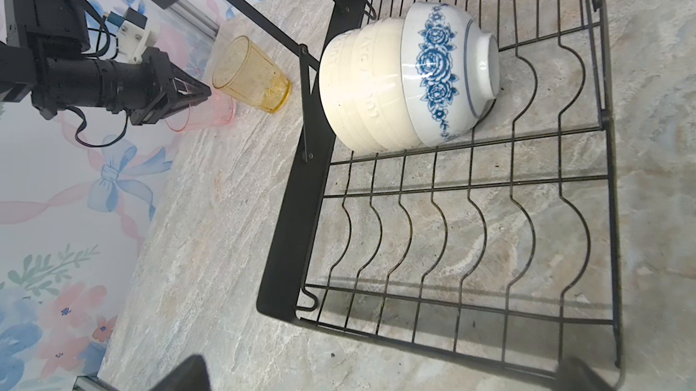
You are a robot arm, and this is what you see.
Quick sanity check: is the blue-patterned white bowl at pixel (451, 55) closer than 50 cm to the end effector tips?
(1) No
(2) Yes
(2) Yes
